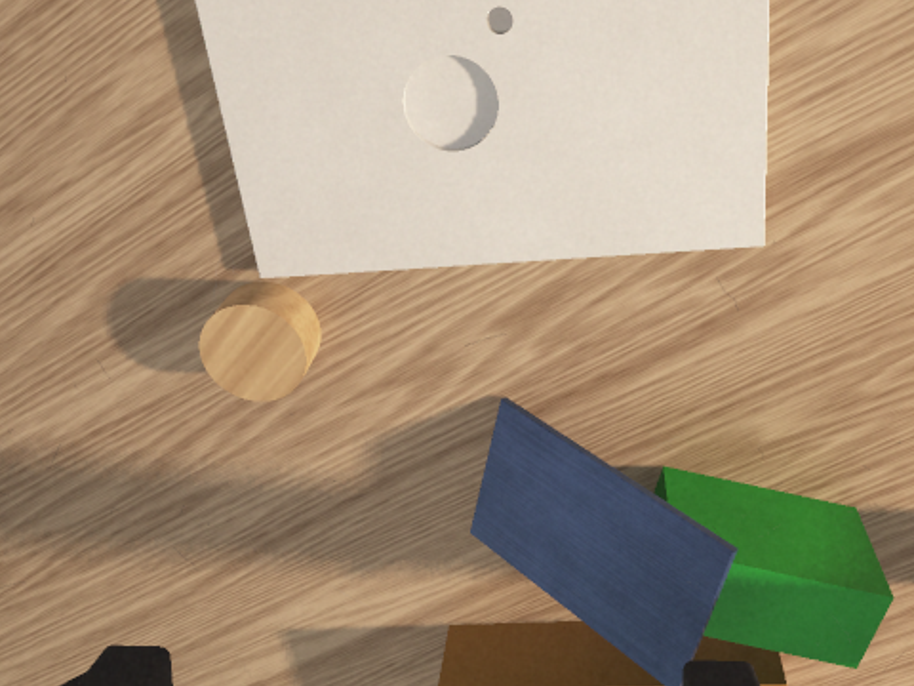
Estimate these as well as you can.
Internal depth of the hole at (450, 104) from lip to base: 5 mm
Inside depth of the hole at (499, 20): 6 mm
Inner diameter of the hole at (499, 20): 10 mm
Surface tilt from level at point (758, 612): 0 degrees
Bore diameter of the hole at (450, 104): 38 mm
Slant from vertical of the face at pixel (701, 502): 0 degrees
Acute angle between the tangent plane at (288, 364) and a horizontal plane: 0 degrees
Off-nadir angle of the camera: 29 degrees
